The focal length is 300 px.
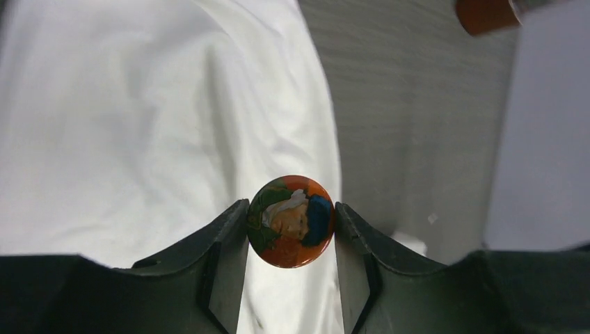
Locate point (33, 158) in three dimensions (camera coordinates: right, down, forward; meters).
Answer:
(-0.150, -0.006, 0.170)

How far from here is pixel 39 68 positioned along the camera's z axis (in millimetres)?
161

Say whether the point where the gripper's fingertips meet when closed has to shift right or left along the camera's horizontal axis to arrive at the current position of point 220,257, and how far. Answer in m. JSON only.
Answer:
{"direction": "left", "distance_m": 0.019}

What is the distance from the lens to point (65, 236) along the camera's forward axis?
18.8 cm

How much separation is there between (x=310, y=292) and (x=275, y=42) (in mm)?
247

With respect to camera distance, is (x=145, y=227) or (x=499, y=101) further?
(x=499, y=101)

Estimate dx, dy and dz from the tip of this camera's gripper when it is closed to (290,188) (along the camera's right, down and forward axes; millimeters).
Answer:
(1, -9, -22)

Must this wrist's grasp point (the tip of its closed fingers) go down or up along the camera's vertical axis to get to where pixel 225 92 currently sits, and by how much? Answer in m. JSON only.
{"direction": "up", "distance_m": 0.072}

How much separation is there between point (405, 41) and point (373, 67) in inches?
2.87

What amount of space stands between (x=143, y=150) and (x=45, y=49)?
7.6 centimetres

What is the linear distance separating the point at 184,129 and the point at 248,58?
0.077 metres

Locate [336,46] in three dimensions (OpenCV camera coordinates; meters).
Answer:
(0.043, -0.125, 0.309)

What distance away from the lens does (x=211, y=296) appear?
0.081 metres

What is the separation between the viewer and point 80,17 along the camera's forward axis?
169mm

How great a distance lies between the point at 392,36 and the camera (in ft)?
1.187

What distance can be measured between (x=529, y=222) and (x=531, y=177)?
0.345 feet

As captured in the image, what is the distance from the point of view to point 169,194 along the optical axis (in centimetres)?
22.5

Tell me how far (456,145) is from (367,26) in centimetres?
30.9

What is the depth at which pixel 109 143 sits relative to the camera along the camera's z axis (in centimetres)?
19.3

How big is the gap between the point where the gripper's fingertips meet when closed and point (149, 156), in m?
0.120

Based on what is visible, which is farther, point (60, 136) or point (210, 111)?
point (210, 111)

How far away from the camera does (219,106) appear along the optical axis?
222 mm

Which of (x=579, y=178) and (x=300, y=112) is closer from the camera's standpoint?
(x=300, y=112)

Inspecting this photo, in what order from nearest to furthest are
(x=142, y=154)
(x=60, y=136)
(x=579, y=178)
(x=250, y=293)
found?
(x=60, y=136) < (x=142, y=154) < (x=250, y=293) < (x=579, y=178)

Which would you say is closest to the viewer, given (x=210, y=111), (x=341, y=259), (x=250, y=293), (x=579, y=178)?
(x=341, y=259)

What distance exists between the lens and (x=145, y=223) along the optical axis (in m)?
0.218

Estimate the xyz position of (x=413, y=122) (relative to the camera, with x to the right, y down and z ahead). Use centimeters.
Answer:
(16.8, -6.5, 42.5)
